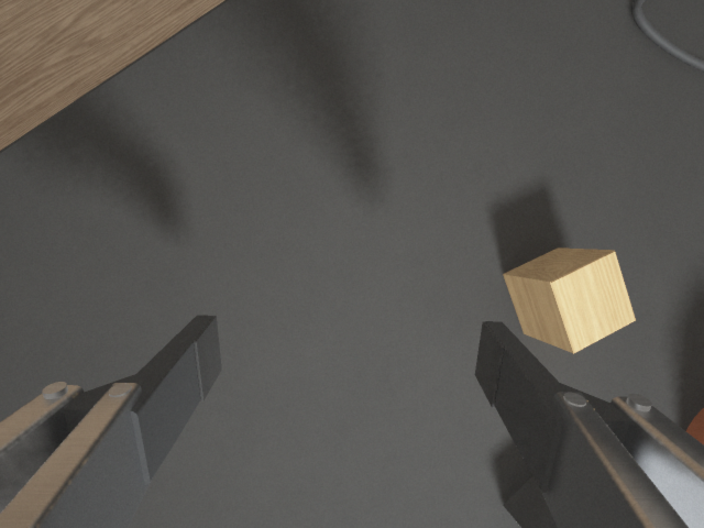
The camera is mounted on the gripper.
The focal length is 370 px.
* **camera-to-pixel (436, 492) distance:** 21.6 centimetres
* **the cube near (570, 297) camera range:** 17.9 centimetres
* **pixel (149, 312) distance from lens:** 17.8 centimetres
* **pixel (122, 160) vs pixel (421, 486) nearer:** Pixel (122, 160)
